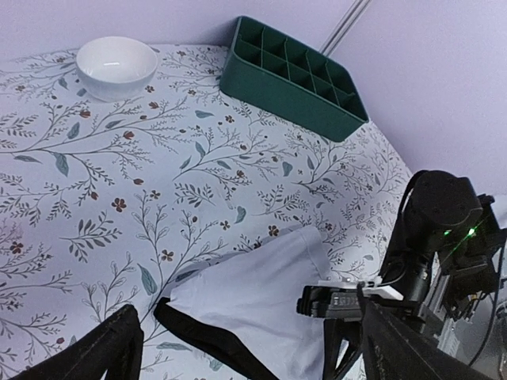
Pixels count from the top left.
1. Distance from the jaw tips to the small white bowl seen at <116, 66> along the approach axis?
33.0 cm
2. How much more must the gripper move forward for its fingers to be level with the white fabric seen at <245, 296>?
14.3 cm
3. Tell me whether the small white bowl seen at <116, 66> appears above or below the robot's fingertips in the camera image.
above
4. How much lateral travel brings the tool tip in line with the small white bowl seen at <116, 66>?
left by 20.6 cm
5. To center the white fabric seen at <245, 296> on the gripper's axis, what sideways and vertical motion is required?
left by 0.7 cm, then down by 14.8 cm
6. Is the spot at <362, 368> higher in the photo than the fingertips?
no
